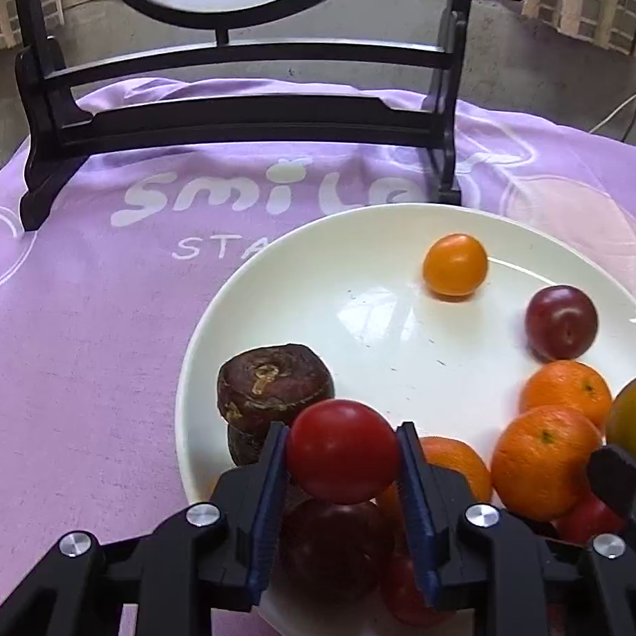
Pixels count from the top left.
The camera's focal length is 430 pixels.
Operator: If the red tomato at pixel (340, 445) were pulled directly toward the orange at pixel (540, 457), would it move to the left or right in the image?
A) left B) right
Robot: B)
Operator: If crop_x is updated from the orange at pixel (540, 457)'s center x to the red tomato at pixel (340, 445)'s center x, does the crop move toward the left or right?
A) left B) right
Robot: A)
